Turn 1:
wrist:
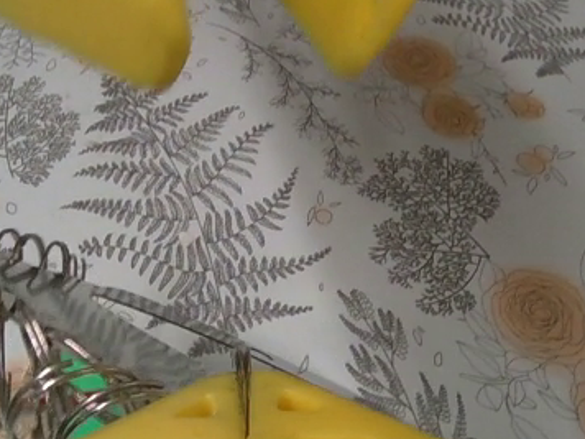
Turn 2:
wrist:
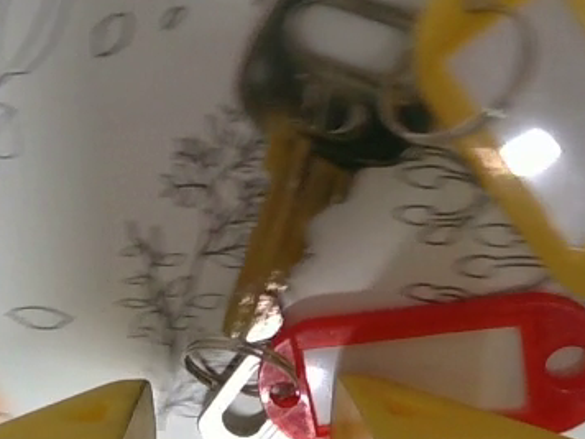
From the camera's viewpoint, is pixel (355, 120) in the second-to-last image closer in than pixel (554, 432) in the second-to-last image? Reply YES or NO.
NO
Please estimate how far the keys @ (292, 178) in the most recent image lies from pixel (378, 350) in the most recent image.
Approximately 1.1 in.
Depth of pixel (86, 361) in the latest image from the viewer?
That's 4.1 in.
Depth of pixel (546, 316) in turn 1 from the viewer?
It's about 10.0 in away.
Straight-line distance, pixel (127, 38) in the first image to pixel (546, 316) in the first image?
Estimated: 8.5 in.
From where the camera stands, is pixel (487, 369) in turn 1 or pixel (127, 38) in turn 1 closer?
Pixel (127, 38) in turn 1.
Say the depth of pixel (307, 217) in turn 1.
10.7 in from the camera.
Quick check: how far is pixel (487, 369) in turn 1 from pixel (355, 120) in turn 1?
About 5.0 in apart.
